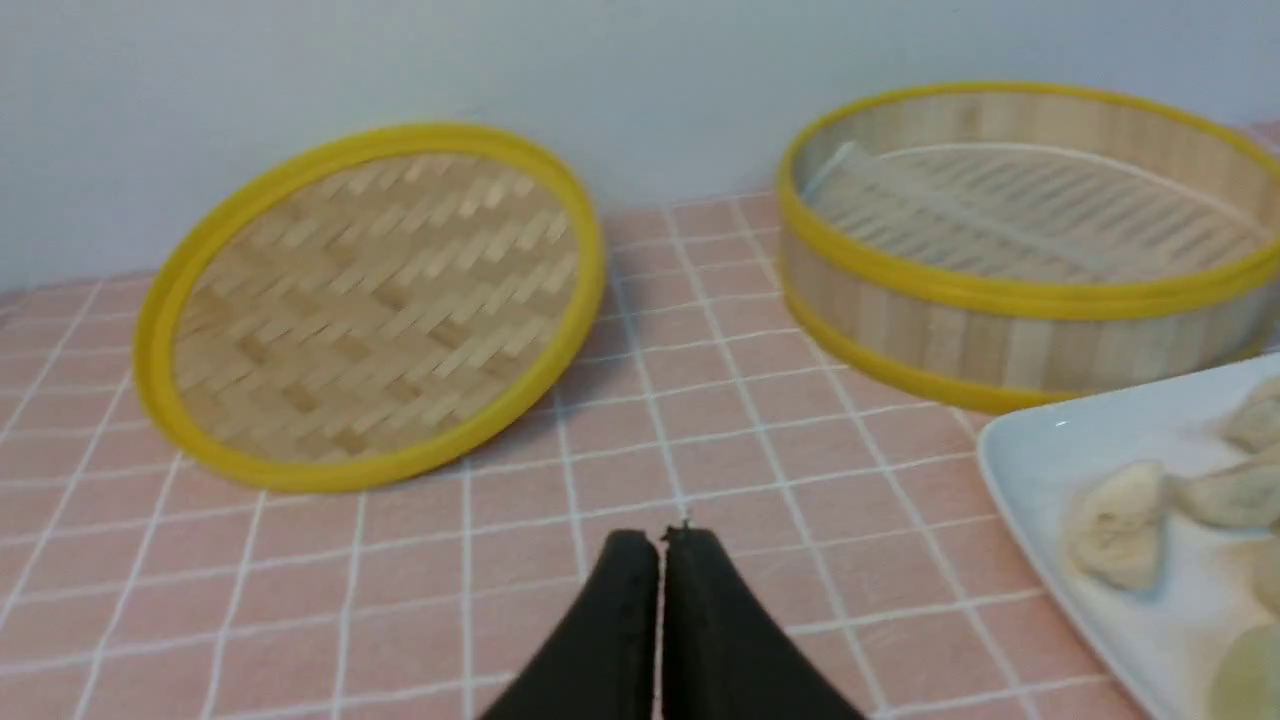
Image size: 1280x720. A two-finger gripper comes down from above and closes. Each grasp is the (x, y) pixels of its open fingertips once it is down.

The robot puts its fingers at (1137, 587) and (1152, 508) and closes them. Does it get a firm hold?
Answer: No

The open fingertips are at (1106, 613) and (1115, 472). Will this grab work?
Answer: Yes

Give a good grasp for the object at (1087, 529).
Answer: [[1104, 466], [1118, 624]]

